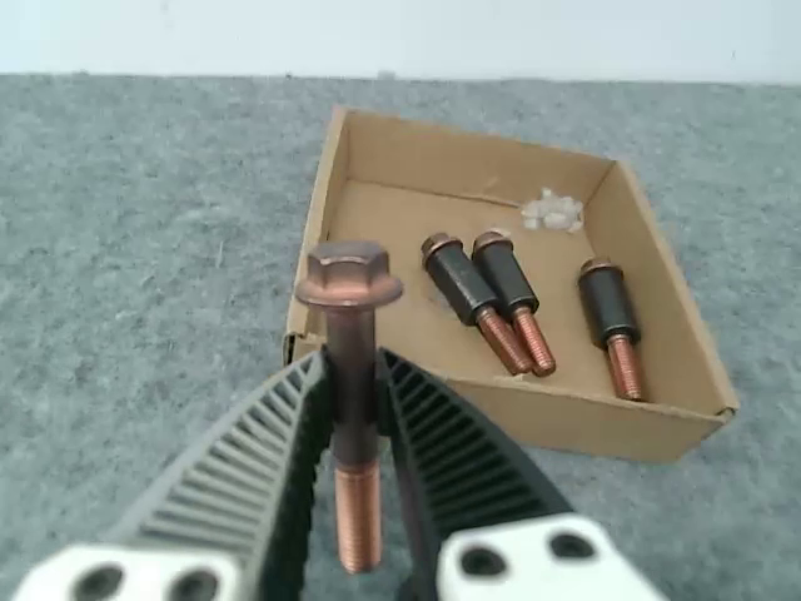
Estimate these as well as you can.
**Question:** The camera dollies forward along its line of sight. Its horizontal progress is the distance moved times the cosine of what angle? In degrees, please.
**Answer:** 45 deg

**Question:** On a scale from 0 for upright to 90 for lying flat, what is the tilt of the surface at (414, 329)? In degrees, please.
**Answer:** 89 deg

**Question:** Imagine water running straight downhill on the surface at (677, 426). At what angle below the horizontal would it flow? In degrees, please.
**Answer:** 85 deg

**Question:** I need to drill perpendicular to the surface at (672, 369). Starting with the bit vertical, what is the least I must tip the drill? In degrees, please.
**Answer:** 82 deg

